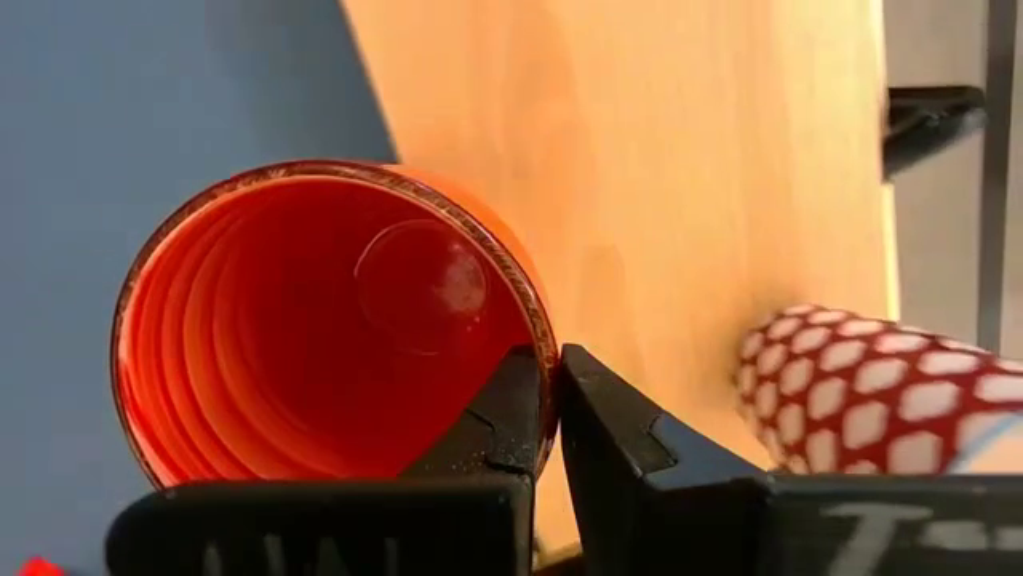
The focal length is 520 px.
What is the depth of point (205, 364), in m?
0.12
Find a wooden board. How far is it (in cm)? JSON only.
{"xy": [656, 127], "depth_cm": 20.5}
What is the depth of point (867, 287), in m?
0.24
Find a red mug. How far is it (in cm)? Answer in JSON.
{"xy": [331, 298], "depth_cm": 14.7}
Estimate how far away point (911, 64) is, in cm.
27.7
